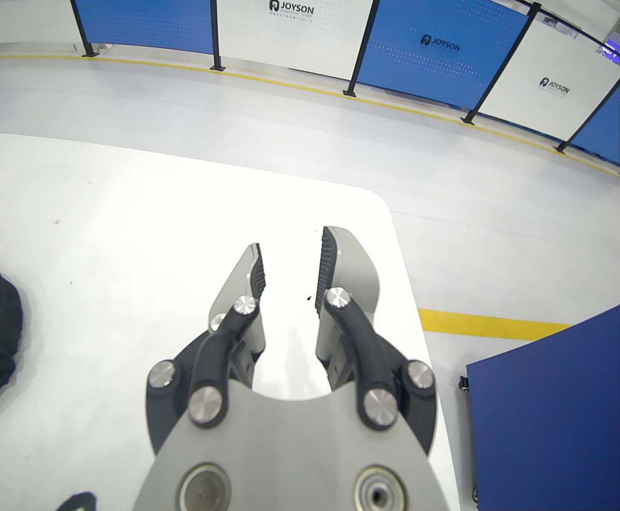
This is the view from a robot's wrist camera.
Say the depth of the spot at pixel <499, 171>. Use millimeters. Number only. 1993
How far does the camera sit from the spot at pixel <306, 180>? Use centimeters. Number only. 42.1
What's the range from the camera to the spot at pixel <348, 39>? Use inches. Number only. 84.2
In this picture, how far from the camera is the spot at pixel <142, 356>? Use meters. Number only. 0.214
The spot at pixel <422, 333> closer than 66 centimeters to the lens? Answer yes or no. Yes.
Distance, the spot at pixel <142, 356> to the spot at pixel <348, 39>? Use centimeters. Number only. 290.5
